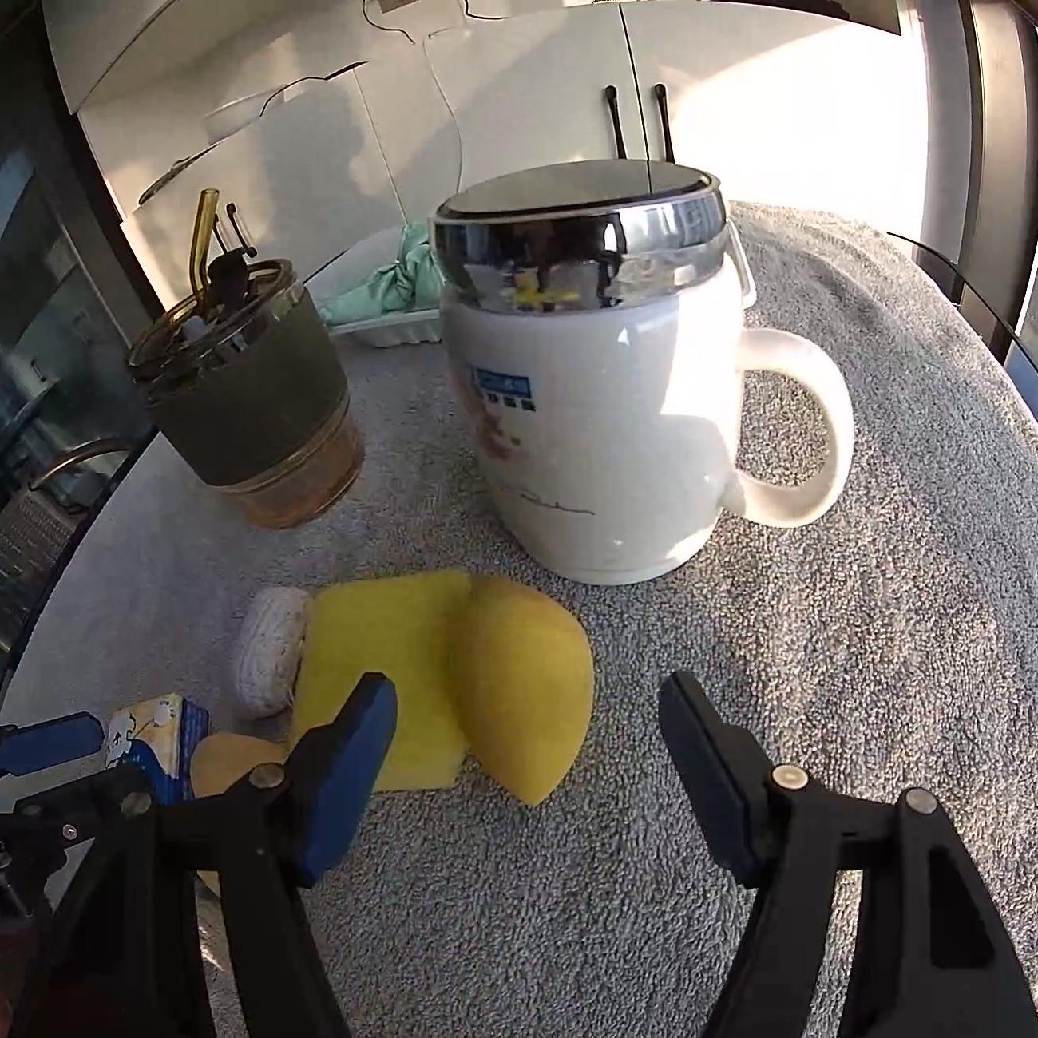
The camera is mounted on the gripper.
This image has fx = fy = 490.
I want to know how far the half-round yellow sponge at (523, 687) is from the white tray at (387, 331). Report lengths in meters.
0.264
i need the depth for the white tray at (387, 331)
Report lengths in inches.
11.4
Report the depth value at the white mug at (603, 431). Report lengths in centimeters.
11.2
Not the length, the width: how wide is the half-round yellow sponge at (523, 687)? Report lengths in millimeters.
38
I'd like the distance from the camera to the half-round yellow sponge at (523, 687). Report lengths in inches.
4.6
